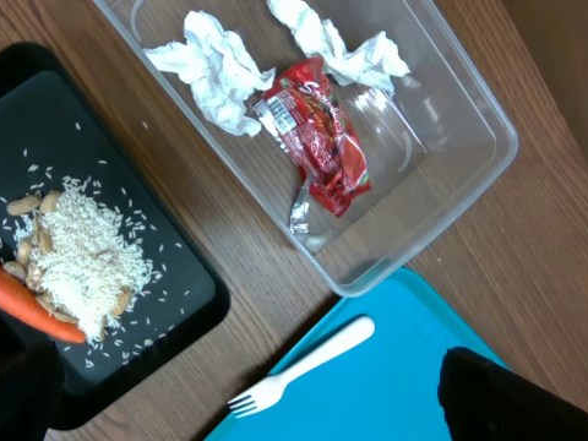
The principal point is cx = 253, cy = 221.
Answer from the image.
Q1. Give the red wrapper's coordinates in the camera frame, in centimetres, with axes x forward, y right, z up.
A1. (34.7, 4.2, 9.3)

